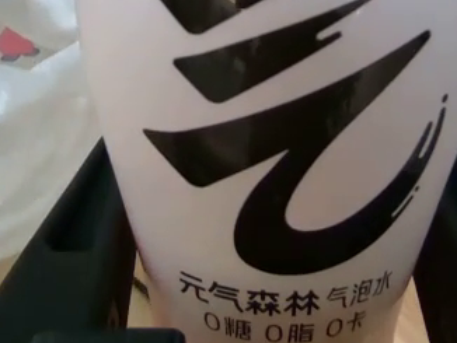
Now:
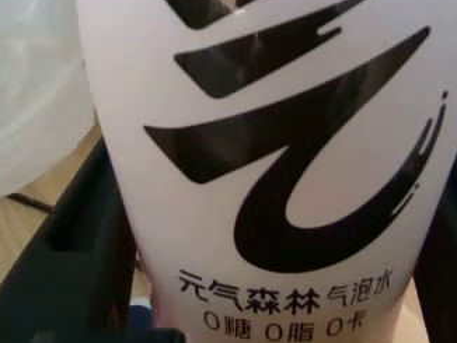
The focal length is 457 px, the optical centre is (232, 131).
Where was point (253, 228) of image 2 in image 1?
on the gripper
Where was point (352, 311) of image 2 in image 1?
on the gripper
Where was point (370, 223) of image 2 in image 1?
on the gripper
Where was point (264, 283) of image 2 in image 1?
moved
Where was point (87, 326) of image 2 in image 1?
on the gripper
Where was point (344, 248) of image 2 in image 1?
on the gripper
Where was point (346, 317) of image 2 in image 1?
on the gripper
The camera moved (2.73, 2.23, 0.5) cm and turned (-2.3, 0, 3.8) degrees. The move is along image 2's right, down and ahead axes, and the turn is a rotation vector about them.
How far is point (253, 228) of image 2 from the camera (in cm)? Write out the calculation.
Match in image 1: it moves with the camera, so can't triangulate
Depth by eye ≈ 7.2 cm
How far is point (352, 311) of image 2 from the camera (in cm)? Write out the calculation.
Match in image 1: it moves with the camera, so can't triangulate
Depth by eye ≈ 8.4 cm
